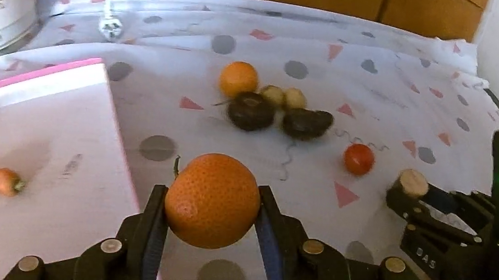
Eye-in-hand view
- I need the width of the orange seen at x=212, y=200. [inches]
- 1.4 in.
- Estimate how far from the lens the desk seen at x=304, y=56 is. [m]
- 0.361 m.
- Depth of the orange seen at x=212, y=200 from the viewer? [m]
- 0.096 m.
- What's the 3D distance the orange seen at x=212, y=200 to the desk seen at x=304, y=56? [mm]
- 315 mm.
